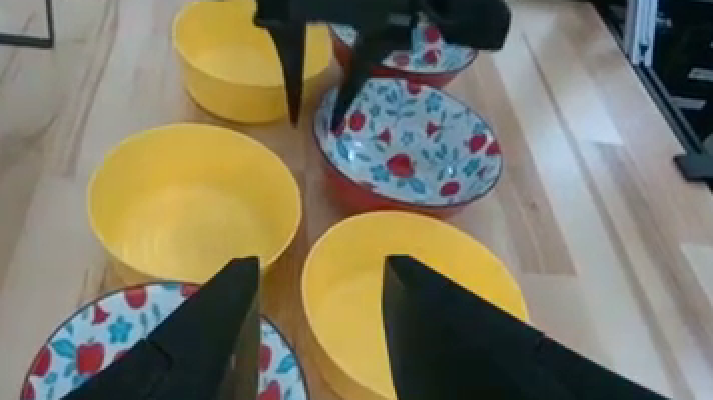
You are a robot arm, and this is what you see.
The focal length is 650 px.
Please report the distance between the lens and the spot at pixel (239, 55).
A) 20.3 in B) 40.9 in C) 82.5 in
A
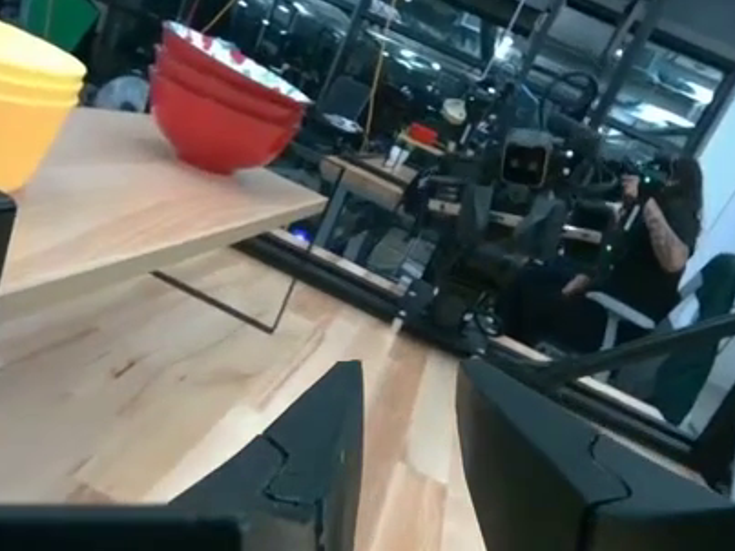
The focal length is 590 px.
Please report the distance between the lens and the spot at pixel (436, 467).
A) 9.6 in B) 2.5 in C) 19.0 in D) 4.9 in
C
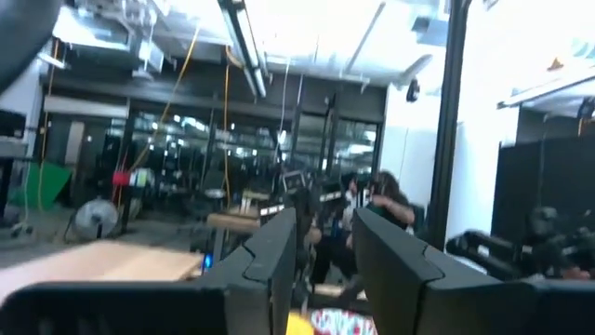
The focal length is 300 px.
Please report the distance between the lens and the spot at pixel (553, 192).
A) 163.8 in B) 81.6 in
B
